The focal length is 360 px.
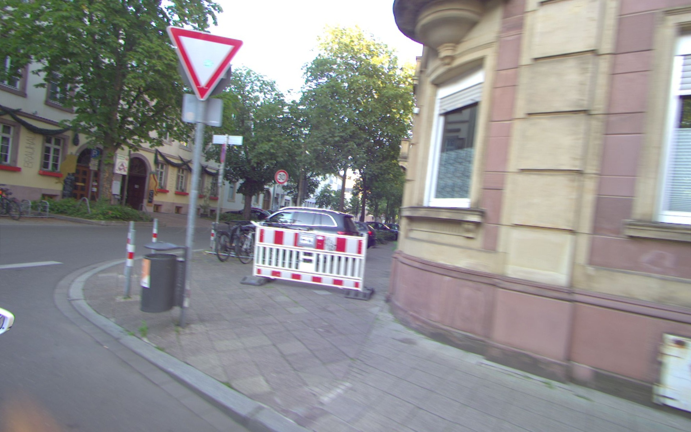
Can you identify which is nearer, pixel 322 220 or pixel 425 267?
pixel 425 267

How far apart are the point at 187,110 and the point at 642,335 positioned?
5245 mm

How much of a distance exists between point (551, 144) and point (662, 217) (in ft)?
4.14

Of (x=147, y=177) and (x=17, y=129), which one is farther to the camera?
(x=147, y=177)

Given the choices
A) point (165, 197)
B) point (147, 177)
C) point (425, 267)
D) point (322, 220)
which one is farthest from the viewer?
point (165, 197)

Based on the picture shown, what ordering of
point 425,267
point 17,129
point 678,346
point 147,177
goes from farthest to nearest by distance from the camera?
point 147,177, point 17,129, point 425,267, point 678,346

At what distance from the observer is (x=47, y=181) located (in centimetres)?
1913

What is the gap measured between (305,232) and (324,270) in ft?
3.88

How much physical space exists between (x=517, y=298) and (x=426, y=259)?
1292 mm

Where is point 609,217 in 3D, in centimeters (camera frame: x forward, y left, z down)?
(366, -271, -8)

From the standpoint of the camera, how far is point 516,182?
162 inches

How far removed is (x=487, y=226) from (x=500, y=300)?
33.6 inches

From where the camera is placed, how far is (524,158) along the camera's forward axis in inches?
158

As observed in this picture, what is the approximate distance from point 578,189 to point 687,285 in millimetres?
1228

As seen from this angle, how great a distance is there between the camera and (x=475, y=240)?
4.40 m

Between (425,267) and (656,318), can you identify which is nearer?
(656,318)

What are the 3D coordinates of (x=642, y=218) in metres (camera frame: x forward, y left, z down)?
(3.50, -2.91, -0.07)

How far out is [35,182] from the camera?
18597 millimetres

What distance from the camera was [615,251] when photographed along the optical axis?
11.9ft

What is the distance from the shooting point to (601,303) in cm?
356

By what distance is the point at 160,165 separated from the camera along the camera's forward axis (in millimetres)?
27142

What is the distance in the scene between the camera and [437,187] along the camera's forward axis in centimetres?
548

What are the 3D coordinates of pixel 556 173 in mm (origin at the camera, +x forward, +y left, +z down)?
(3820, -2254, -542)
